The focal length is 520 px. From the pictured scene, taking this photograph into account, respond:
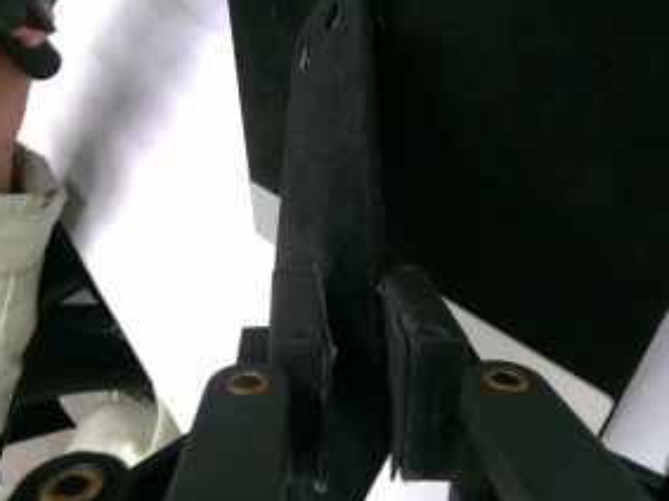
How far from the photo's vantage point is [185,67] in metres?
0.29

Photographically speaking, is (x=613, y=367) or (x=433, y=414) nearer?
(x=433, y=414)

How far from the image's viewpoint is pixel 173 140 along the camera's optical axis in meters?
0.29

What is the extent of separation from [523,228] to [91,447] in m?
0.32

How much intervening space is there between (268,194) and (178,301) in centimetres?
8.8

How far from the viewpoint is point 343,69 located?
14.2 cm

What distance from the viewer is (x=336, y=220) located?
124 millimetres

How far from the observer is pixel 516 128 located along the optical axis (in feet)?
0.54

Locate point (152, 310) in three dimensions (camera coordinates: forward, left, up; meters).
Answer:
(0.296, 0.108, -0.036)

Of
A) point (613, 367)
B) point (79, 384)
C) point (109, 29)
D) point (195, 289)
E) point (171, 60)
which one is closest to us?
point (613, 367)

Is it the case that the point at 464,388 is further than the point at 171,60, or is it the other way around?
the point at 171,60

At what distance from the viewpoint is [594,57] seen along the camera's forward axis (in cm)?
15.2

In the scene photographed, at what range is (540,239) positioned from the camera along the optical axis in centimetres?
15.9

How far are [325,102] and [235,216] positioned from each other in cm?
11.2

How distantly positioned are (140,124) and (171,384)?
161 mm

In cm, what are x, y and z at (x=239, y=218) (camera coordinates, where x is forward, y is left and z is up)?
(25.1, 4.7, 1.6)

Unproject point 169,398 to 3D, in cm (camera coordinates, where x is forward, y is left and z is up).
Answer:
(28.1, 9.3, -8.3)

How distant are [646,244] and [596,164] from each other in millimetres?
26

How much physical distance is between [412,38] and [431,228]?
6.8cm

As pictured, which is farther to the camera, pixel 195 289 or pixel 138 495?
pixel 195 289

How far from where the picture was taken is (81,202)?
362mm

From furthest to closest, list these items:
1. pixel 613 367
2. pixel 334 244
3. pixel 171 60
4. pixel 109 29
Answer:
pixel 109 29 → pixel 171 60 → pixel 613 367 → pixel 334 244

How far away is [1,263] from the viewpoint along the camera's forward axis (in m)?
0.33
